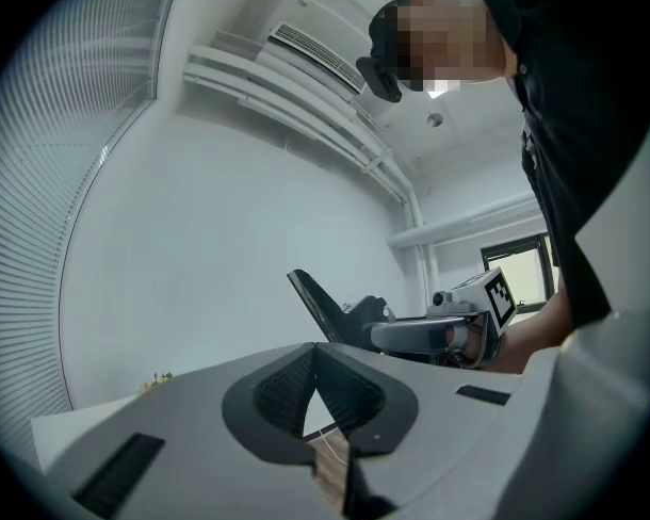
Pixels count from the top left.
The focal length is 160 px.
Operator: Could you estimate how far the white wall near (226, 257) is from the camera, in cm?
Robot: 85.8 centimeters
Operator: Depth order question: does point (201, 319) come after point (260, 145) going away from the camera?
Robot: no
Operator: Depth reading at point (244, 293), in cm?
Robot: 88.7 centimeters
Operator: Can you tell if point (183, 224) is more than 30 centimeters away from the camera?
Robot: yes
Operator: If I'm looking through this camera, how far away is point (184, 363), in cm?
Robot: 58.2 centimeters
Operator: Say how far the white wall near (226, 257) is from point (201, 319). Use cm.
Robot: 37.7 centimeters
